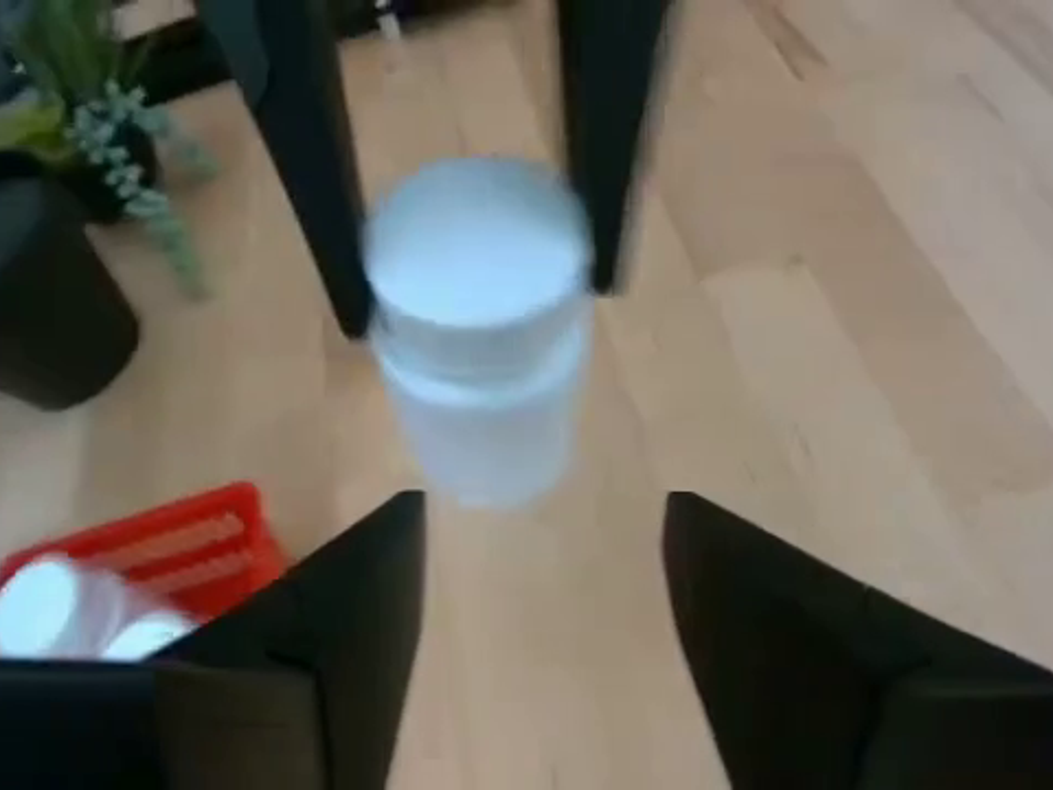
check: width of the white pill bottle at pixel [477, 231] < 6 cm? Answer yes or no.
Yes.
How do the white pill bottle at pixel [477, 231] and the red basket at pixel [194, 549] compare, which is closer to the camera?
white pill bottle
